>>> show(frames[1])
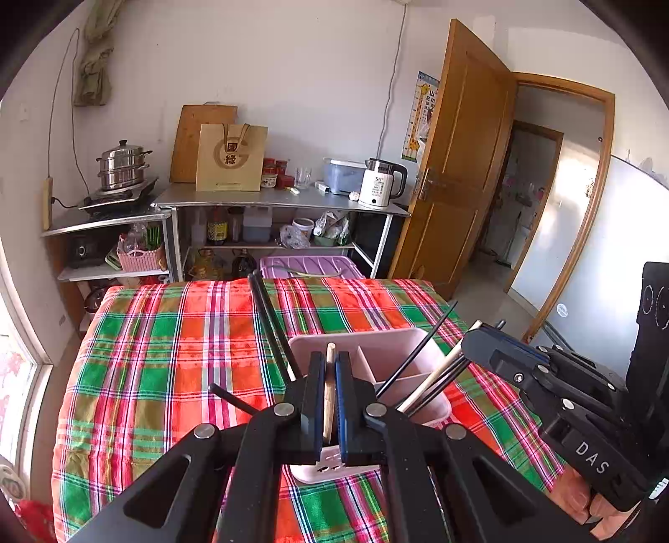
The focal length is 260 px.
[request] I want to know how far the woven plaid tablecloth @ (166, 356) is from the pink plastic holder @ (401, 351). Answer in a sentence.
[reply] In the real scene, the woven plaid tablecloth @ (166, 356) and the pink plastic holder @ (401, 351) are separated by 325 millimeters, point to point.
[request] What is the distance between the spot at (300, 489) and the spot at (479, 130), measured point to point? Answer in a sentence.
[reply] The spot at (479, 130) lies at a distance from the spot at (300, 489) of about 1743 millimeters.
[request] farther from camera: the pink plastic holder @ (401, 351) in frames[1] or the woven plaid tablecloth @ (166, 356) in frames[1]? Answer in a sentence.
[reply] Of the pink plastic holder @ (401, 351) in frames[1] and the woven plaid tablecloth @ (166, 356) in frames[1], the camera is farther from the woven plaid tablecloth.
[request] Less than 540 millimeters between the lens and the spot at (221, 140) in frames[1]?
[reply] No.
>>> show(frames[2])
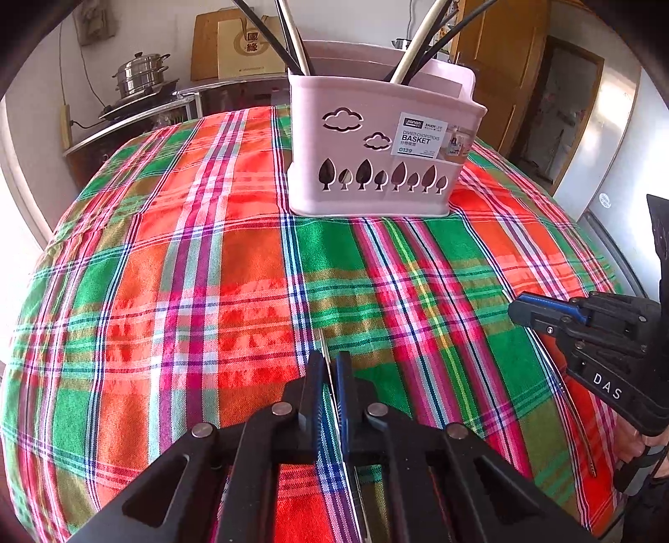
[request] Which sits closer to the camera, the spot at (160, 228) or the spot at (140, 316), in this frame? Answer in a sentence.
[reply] Comparing the spot at (160, 228) and the spot at (140, 316), the smaller distance from the camera belongs to the spot at (140, 316).
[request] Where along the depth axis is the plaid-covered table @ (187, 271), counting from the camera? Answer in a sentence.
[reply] The plaid-covered table @ (187, 271) lies at roughly 150 millimeters from the camera.
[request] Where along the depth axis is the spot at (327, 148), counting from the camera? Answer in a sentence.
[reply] The range from the camera to the spot at (327, 148) is 154 millimeters.
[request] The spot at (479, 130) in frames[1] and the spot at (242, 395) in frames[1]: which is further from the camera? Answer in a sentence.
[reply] Of the spot at (479, 130) in frames[1] and the spot at (242, 395) in frames[1], the camera is farther from the spot at (479, 130) in frames[1].
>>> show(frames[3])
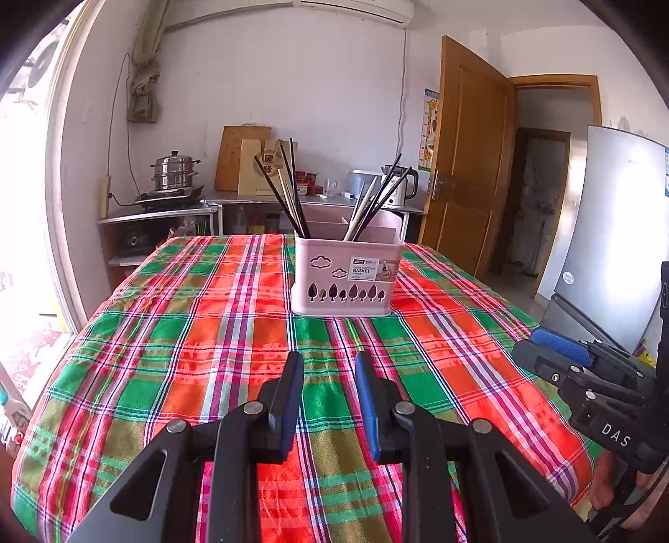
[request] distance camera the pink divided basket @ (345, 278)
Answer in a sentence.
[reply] In this image, the depth of the pink divided basket @ (345, 278) is roughly 340 millimeters.
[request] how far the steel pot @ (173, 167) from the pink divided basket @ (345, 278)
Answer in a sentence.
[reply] distance from the steel pot @ (173, 167) to the pink divided basket @ (345, 278) is roughly 1296 millimeters
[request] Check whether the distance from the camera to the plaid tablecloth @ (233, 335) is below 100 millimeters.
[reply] No.
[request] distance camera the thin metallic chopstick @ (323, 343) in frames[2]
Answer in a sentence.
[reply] The distance between the camera and the thin metallic chopstick @ (323, 343) in frames[2] comes out to 133 millimeters.
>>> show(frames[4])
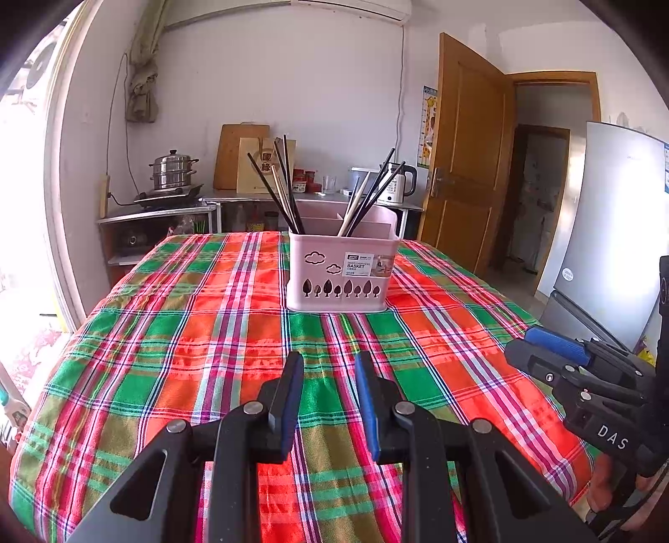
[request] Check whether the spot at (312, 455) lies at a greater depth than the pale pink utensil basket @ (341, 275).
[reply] No.
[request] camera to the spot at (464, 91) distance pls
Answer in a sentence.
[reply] The distance between the camera and the spot at (464, 91) comes out to 1057 millimeters.
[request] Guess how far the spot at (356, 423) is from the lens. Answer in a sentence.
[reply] The range from the camera to the spot at (356, 423) is 203 millimeters.
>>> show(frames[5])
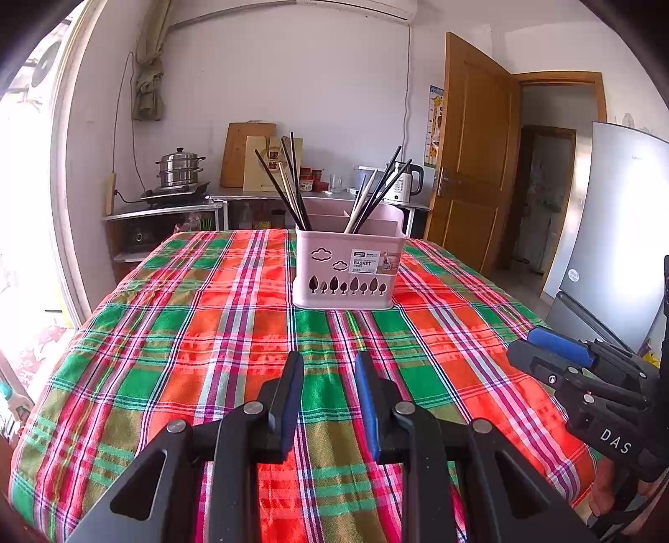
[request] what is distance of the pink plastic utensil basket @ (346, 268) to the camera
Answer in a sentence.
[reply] From the lens, the pink plastic utensil basket @ (346, 268) is about 337 millimeters away.
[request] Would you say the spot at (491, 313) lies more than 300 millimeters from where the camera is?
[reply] Yes.
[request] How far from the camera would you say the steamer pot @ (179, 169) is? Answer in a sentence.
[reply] From the lens, the steamer pot @ (179, 169) is about 1091 millimeters away.
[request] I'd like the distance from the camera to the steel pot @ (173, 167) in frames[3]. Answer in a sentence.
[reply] The steel pot @ (173, 167) in frames[3] is at a depth of 1061 millimeters.
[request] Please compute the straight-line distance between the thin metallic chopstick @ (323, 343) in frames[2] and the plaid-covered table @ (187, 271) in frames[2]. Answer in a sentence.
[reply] Measured in 3D, the distance from the thin metallic chopstick @ (323, 343) in frames[2] to the plaid-covered table @ (187, 271) in frames[2] is 100 millimeters.
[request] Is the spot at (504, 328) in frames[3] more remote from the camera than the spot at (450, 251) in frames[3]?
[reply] No.
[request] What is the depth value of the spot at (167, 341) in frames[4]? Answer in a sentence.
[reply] The spot at (167, 341) in frames[4] is at a depth of 255 millimeters.
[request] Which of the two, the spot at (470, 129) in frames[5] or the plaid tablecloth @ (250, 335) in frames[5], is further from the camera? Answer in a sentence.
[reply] Between the spot at (470, 129) in frames[5] and the plaid tablecloth @ (250, 335) in frames[5], the greater distance from the camera belongs to the spot at (470, 129) in frames[5].
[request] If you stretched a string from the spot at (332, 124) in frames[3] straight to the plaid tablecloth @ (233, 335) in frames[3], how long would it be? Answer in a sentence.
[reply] The distance separating the spot at (332, 124) in frames[3] and the plaid tablecloth @ (233, 335) in frames[3] is roughly 1620 millimeters.
